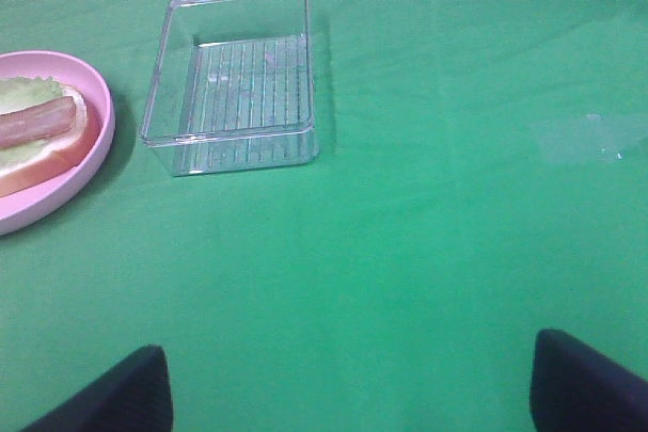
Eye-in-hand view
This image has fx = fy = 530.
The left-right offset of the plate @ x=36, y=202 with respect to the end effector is 22.1 centimeters to the left.
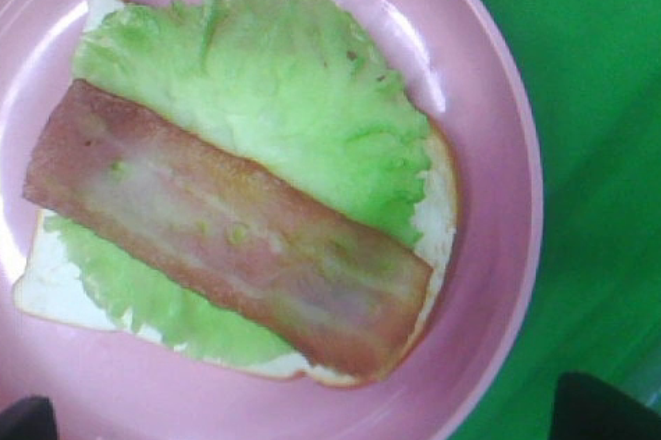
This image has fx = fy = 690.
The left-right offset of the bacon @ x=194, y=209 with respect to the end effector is 2.8 centimeters to the left.
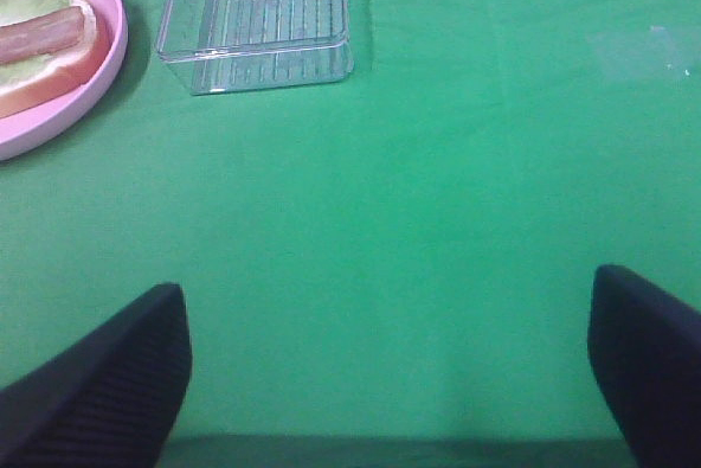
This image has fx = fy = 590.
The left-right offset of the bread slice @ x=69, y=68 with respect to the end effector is 22.1 centimeters to the left.
